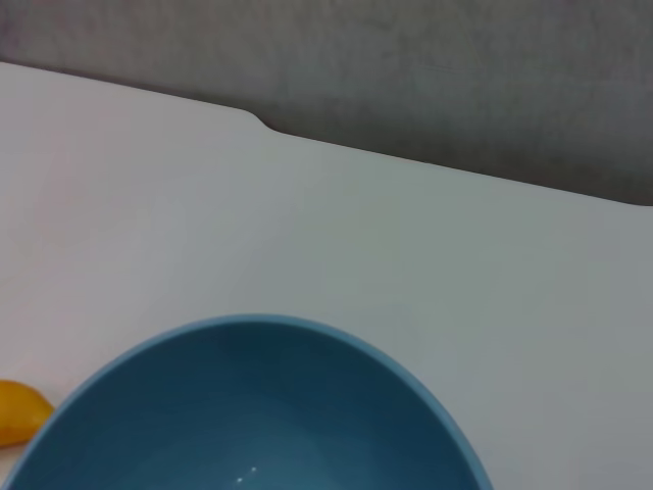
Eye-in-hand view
**Question:** Find the distance between the spot at pixel (130, 81) and the worktop @ (358, 236). [cm]
**Answer:** About 36.8 cm.

**Question:** Depth-wise, how much farther is the spot at pixel (184, 210) than the spot at pixel (308, 278)? [cm]
**Answer:** About 7.4 cm.

**Question:** What's the distance to the spot at pixel (192, 221) from the camera position? [cm]
**Answer:** About 48.8 cm.

**Question:** How far back from the lens is the spot at pixel (130, 81)? [cm]
**Answer:** About 67.6 cm.

**Question:** Could you estimate how far the worktop @ (358, 236) is from the camera? [cm]
**Answer:** About 45.6 cm.

**Question:** Who's farther from the camera here, the spot at pixel (258, 190) or the spot at pixel (565, 58)?
**Answer:** The spot at pixel (258, 190).

**Question:** What's the depth of the spot at pixel (13, 210) in this frame? [cm]
**Answer:** About 52.0 cm.

